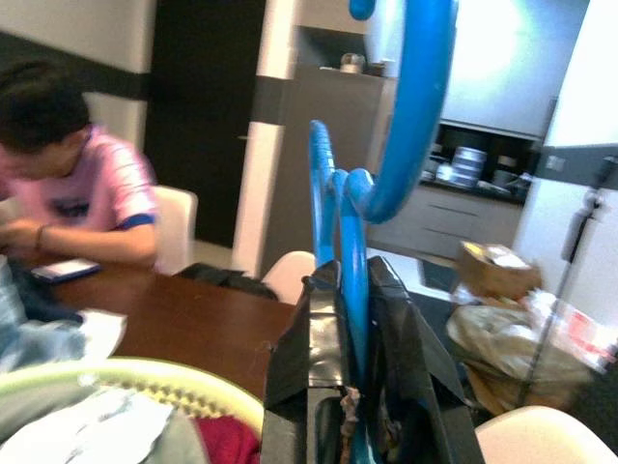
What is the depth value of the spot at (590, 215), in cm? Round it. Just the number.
101
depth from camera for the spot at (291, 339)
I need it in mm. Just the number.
74
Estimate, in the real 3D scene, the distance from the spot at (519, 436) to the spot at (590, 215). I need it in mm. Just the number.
796
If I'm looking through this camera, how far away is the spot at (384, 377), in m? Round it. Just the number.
0.07
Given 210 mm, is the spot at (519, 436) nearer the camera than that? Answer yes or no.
No
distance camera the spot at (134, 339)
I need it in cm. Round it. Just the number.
53
